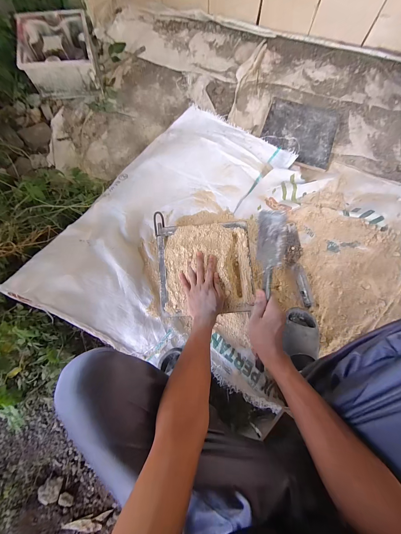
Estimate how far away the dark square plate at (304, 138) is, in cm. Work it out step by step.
Edges: (264, 123), (333, 141)
Real span: about 25.4 cm
Span in pixels = sqrt((333 - 264)^2 + (141 - 123)^2) = 71 px
Focal length: about 210 px
Depth = focal length * real span / span in pixels = 210 * 25.4 / 71 = 75.1 cm
